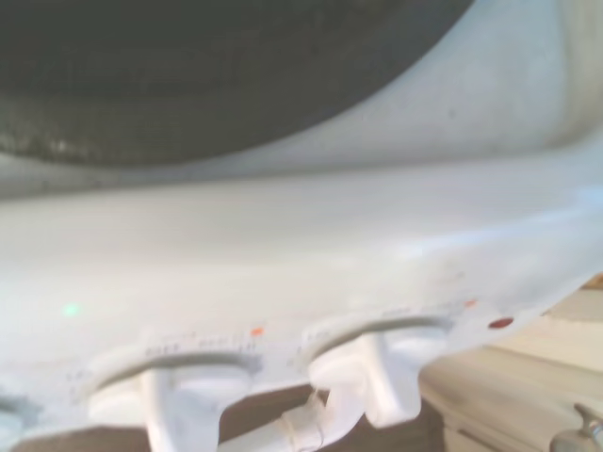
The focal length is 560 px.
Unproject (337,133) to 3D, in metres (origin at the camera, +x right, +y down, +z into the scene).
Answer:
(0.008, -0.026, 0.150)

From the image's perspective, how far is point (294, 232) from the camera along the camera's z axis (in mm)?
137

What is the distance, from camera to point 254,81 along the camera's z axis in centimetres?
14.3

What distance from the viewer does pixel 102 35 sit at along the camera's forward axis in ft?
0.458

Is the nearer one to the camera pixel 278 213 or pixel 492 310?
pixel 278 213

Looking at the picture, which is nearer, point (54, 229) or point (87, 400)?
point (54, 229)

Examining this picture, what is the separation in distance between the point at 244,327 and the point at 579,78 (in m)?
0.123

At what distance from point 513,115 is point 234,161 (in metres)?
0.084

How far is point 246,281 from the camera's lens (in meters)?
0.138

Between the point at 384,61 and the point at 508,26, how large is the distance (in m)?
0.043

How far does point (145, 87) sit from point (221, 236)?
4.1 centimetres

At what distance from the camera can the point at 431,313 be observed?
185 millimetres

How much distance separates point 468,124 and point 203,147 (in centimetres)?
7.6

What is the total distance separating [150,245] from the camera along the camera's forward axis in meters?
0.127

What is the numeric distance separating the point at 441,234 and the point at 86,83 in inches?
3.76

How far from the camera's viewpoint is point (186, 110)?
13.6 cm

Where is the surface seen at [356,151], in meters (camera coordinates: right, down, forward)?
(0.013, -0.021, 0.152)

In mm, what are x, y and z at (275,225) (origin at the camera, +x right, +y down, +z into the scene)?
(-8, -1, 135)

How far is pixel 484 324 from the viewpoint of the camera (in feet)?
0.694

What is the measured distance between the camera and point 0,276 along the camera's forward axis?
119mm
